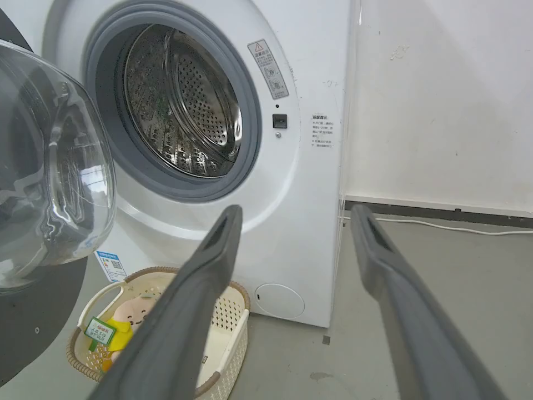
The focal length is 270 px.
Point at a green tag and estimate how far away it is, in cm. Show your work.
Pixel: (99, 331)
Endpoints: (88, 326), (111, 339)
Span in pixels = sqrt((111 - 88)**2 + (339 - 326)**2) = 26 px
Real span ~ 4.9 cm
Depth = focal length * real span / span in pixels = 270 * 4.9 / 26 = 50.9 cm
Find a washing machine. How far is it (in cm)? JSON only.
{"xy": [212, 75], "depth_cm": 75.5}
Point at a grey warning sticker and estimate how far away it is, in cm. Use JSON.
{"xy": [259, 49], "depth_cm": 37.0}
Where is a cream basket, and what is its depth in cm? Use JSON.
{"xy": [232, 354], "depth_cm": 44.4}
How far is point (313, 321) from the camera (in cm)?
60.1
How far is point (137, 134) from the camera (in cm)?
57.8
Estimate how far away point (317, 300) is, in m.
0.56
